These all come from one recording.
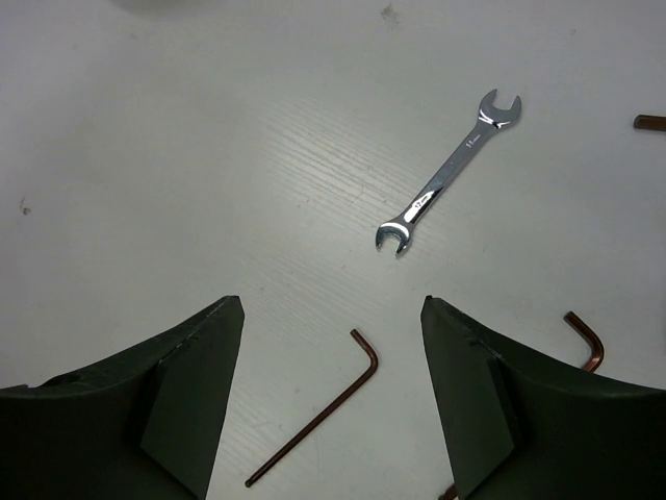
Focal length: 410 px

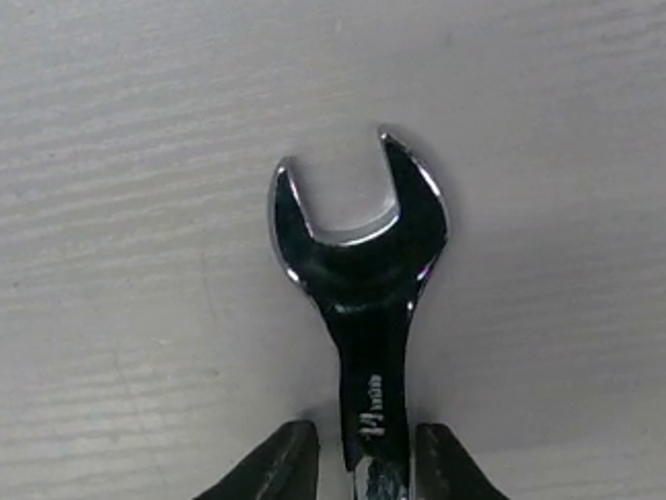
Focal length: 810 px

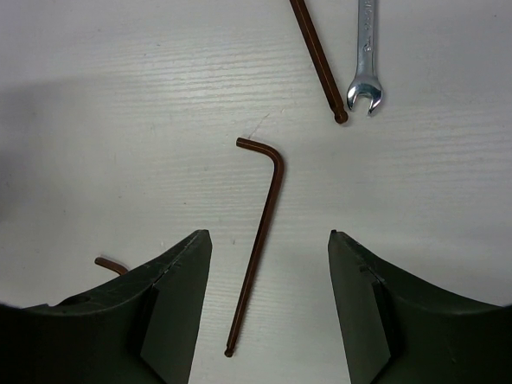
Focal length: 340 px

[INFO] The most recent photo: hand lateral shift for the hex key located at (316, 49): 2.7 centimeters right.
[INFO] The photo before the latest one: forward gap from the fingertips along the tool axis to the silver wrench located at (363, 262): 1.0 centimeters.
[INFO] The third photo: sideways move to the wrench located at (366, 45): 5.6 centimeters right.
